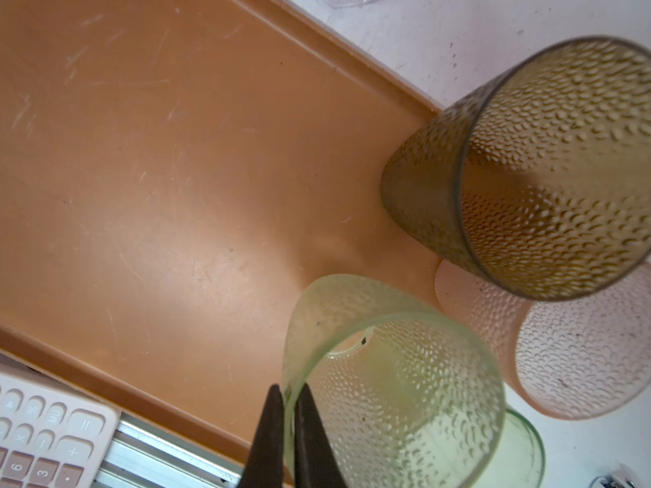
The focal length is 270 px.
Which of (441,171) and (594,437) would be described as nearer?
(441,171)

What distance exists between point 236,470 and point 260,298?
0.144 metres

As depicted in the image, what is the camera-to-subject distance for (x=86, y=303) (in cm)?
17.0

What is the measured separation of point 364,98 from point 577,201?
11.6 centimetres

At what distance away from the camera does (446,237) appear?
0.106 meters

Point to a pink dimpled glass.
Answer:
(595,342)

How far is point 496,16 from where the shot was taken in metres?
0.186

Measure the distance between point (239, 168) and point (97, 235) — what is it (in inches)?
4.12

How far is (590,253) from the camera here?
0.384 ft

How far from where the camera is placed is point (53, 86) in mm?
144

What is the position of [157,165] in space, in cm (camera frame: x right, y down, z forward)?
(-10.9, -4.7, 16.2)

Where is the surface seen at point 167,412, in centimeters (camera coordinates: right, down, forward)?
(-12.1, 12.0, 19.3)

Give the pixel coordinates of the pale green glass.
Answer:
(397,380)

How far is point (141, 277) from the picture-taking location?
17.3cm

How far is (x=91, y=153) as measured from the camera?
0.505ft

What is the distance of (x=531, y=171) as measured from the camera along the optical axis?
0.151 m

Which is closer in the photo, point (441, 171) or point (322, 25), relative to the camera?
point (441, 171)

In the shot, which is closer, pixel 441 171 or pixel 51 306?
pixel 441 171

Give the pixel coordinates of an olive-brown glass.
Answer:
(544, 169)

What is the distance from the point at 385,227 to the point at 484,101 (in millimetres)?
109
